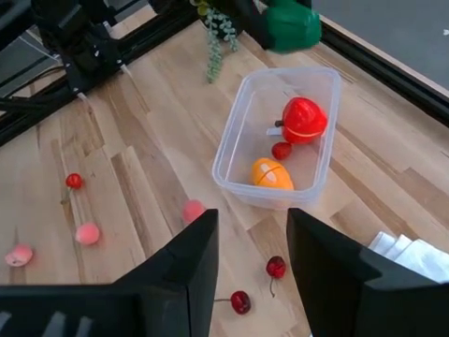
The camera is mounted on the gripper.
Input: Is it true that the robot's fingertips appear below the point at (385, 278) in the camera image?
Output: No.
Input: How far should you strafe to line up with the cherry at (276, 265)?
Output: It comes to 4.3 cm to the right.
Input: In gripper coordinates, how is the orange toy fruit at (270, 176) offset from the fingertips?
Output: Go 4.0 cm to the right, 8.0 cm down and 24.3 cm forward.
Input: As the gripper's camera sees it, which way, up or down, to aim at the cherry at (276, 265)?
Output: Down, as the camera sees it.
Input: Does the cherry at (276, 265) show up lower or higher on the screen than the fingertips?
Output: The cherry at (276, 265) is lower in the photo.
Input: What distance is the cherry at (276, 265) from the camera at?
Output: 33.5 cm.
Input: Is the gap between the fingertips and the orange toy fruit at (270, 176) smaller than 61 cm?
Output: yes
